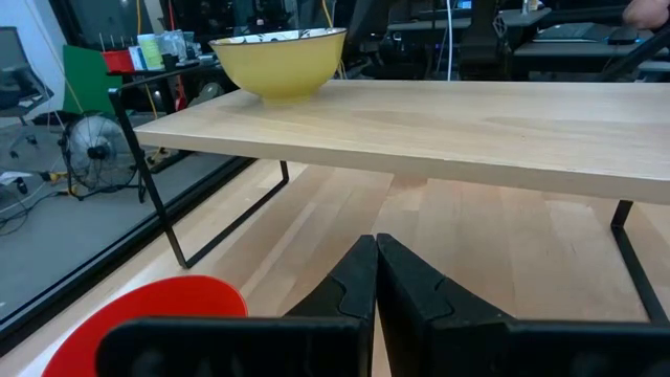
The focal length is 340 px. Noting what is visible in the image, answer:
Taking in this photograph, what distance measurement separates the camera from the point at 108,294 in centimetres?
32.6

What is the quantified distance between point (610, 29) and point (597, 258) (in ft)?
3.928

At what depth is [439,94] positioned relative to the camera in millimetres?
298

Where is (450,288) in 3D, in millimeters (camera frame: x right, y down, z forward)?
(23, 20, 69)

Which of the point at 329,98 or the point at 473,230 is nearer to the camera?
the point at 329,98

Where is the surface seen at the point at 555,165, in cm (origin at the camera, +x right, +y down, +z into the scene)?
(10.4, -1.3, 16.1)

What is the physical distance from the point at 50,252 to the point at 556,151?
2.548 m

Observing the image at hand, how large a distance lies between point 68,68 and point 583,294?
4124 mm

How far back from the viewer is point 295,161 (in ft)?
0.703

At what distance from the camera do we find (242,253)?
0.369 metres

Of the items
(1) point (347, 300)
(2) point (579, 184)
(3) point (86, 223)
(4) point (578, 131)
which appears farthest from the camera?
(3) point (86, 223)

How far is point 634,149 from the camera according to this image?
0.560 feet

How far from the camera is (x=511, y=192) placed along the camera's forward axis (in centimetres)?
43.7

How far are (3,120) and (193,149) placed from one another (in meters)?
4.829

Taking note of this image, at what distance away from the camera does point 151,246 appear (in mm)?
391

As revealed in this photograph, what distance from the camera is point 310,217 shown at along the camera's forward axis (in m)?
0.422

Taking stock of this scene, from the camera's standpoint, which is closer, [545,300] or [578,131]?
[578,131]

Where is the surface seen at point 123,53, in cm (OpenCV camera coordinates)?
(-156.4, -100.8, 244.1)

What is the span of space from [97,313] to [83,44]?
4496 mm

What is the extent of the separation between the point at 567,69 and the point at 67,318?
1210 mm

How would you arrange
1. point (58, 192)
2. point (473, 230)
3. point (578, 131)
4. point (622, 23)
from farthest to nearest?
point (58, 192) > point (622, 23) > point (473, 230) > point (578, 131)

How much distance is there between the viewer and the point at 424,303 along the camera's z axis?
0.064 meters

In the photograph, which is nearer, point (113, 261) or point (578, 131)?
point (578, 131)
